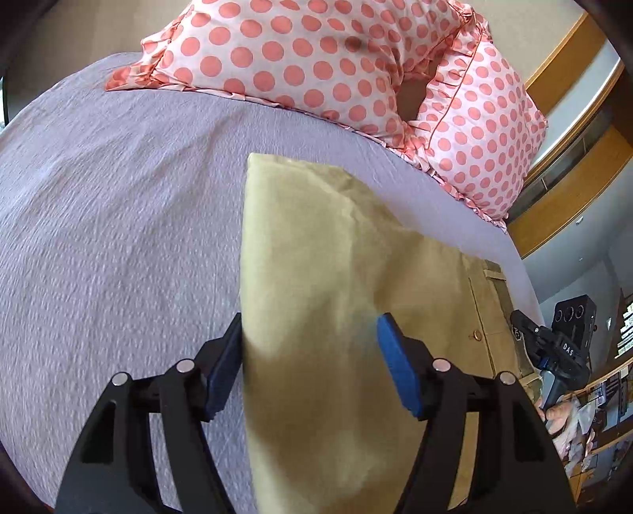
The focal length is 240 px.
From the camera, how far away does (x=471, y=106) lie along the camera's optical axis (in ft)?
1.111

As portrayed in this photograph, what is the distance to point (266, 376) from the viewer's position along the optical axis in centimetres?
9.7

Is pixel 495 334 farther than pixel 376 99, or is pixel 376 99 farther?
pixel 376 99

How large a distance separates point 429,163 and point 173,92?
44.5cm

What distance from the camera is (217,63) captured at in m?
0.202

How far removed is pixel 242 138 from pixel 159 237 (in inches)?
5.41

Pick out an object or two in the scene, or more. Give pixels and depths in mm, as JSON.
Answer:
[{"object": "lavender bed sheet", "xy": [118, 222], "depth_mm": 110}, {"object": "khaki pants", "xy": [340, 301], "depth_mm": 130}]

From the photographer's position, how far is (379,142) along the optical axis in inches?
14.58

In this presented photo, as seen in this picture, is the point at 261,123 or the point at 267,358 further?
the point at 261,123

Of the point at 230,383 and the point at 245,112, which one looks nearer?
the point at 230,383

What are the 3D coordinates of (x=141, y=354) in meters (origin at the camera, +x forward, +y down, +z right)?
(0.087, 0.045, -0.083)

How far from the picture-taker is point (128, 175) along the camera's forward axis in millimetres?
127

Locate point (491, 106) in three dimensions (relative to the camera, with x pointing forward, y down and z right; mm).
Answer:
(320, -307, 354)

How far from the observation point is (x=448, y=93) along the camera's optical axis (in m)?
0.360

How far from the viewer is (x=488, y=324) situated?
0.685 ft

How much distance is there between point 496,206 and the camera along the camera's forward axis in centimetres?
47.4

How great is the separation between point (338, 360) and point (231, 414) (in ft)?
0.198

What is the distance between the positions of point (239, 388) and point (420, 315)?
13.2 cm
